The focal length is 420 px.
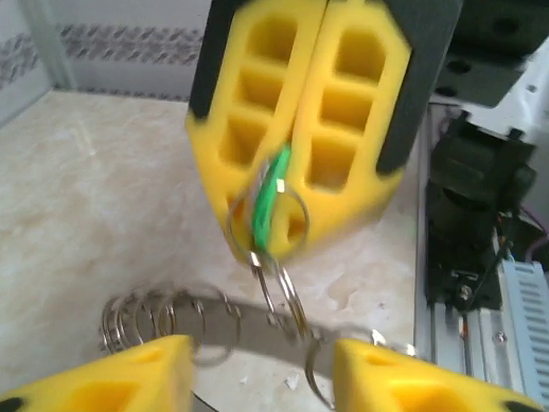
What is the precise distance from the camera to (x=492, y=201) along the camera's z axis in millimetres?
395

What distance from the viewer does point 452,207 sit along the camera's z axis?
43.3cm

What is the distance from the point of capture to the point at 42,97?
799mm

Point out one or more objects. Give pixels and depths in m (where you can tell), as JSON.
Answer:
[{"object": "bright green plastic tag", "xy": [271, 195], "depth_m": 0.092}, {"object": "thin dark-grey wire keyring", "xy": [171, 321]}]

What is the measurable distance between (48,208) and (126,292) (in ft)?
0.669

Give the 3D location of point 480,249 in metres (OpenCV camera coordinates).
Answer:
(0.218, 0.046, 0.448)

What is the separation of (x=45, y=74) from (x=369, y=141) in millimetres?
946

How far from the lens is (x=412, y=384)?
7.3 cm

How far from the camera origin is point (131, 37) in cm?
78.1

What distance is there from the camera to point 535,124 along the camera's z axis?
367 millimetres

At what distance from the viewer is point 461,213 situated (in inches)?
16.91

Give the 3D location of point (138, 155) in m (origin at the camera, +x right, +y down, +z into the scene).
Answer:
(-0.211, -0.079, 0.637)

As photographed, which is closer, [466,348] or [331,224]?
[331,224]

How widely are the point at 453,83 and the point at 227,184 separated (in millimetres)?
84

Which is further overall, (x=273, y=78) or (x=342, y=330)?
(x=342, y=330)

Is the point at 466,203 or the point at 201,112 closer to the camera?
the point at 201,112

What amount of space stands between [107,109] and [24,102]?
18.7cm

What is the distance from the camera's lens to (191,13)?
72.1 centimetres
